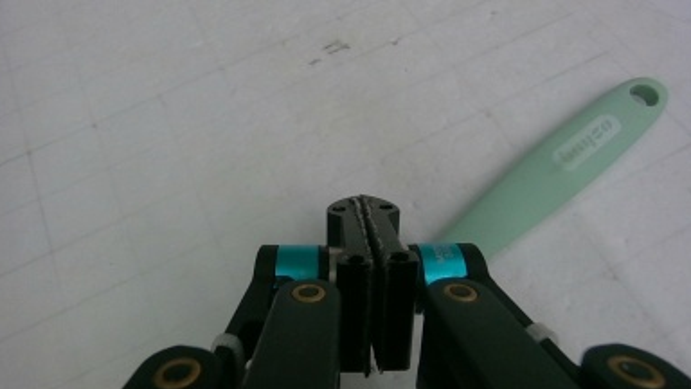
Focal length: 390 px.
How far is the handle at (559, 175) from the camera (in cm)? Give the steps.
Physical size ≈ 1.8 cm
Edges: (535, 147), (575, 193)
Apparent size = √((575 - 535)² + (193 - 147)²) = 61 px
Distance = focal length · physical size / apparent size = 390 · 1.8 / 61 = 11.5 cm
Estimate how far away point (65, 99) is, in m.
0.140
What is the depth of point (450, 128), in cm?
12.5
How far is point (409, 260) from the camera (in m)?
0.072
